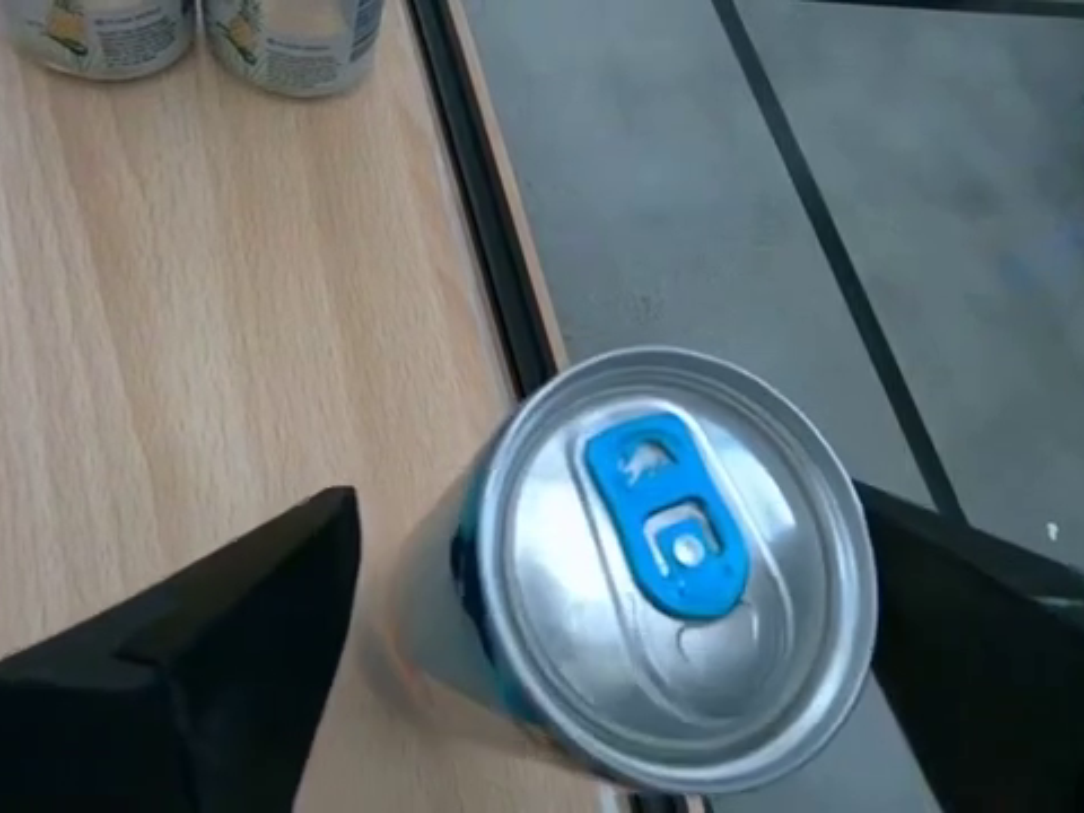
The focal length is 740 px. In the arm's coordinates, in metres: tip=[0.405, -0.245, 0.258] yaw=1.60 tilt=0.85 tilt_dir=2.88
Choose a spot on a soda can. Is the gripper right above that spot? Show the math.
Soda can: at (624, 624)
Going straight down, the gripper lands at: (595, 528)
Gap right in the image: about -0.009 m (measured in the arm's xy plane; from this camera angle, the point appears right of the landing spot)
Gap up in the image: about -0.018 m
Image right, in the arm's axes = (cos(yaw), sin(yaw)) = (cos(1.60), sin(1.60)) = (-0.029, 1.000)
Image up, in the arm's axes = (-sin(yaw), cos(yaw)) = (-1.000, -0.029)
Move = gap right * image right + gap up * image up = -0.009 * (-0.029, 1.000) + (-0.018) * (-1.000, -0.029) = (0.018, -0.008) m
Goal = tip + move = (0.405, -0.245) + (0.018, -0.008) = (0.423, -0.253) m
Distance to move = sqrt(0.018^2 + (-0.008)^2) = 0.01970 m
Lined up (within 0.02 m)? 0.01970 < 0.02, so yes
